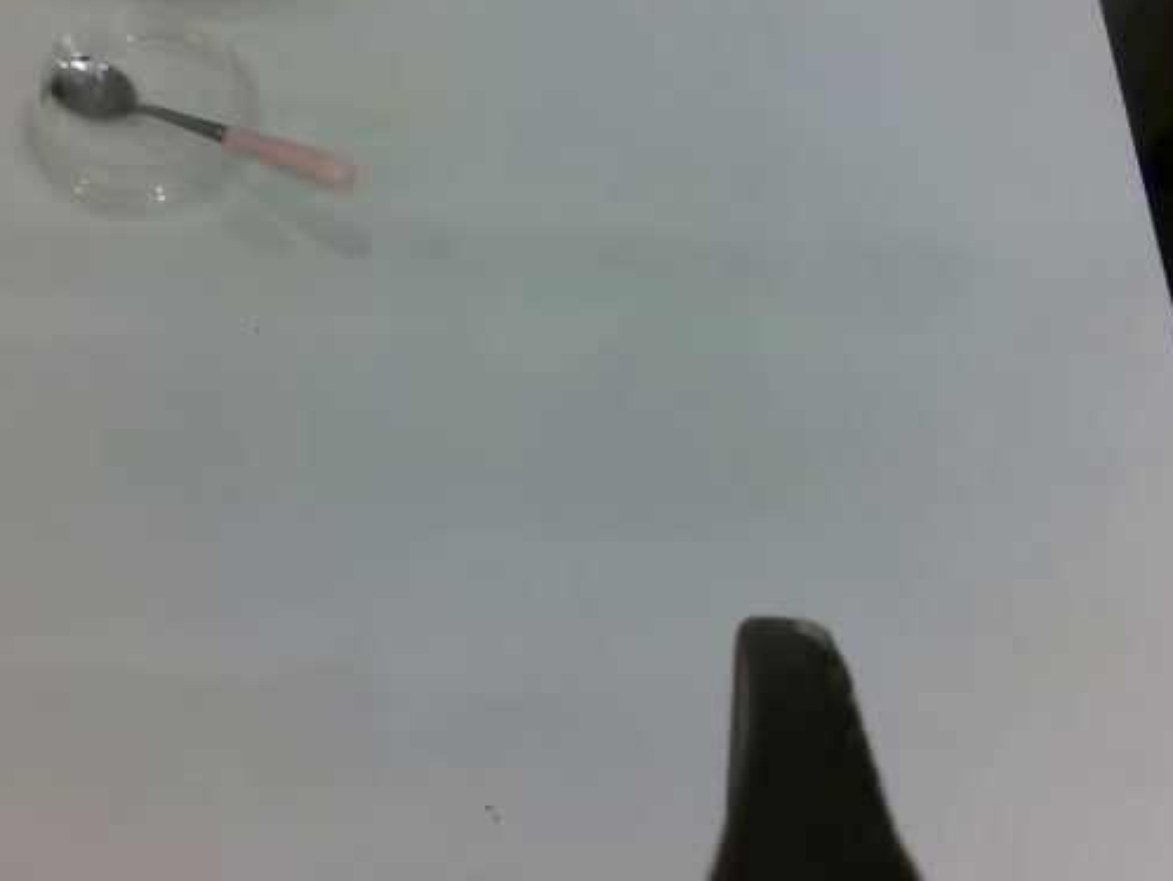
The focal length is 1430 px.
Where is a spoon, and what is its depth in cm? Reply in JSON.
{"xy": [90, 85], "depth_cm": 56.0}
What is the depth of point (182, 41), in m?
0.577
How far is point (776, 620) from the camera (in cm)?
47.2
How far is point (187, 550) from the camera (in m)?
0.477
